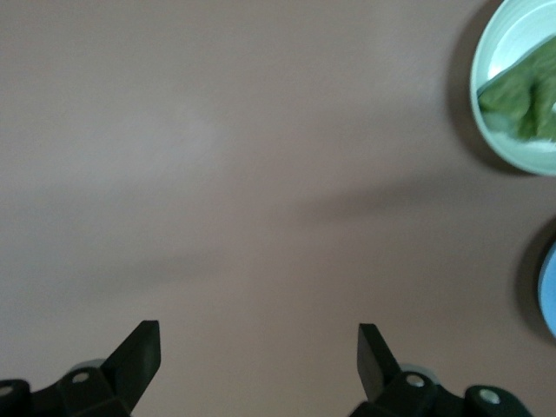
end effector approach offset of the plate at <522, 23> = 0.185 meters.
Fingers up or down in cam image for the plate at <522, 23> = Up.
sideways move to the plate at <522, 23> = 0.247 meters right.
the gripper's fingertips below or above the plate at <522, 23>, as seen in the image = Below.
